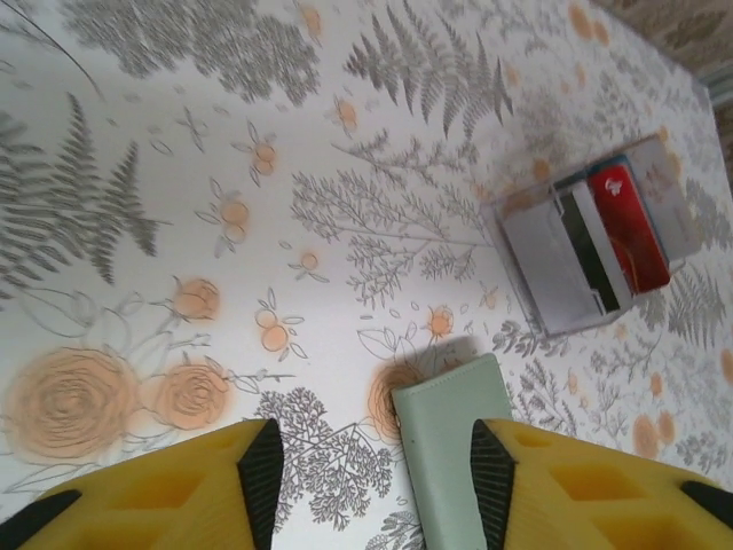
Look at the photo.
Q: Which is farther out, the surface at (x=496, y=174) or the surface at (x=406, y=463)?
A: the surface at (x=496, y=174)
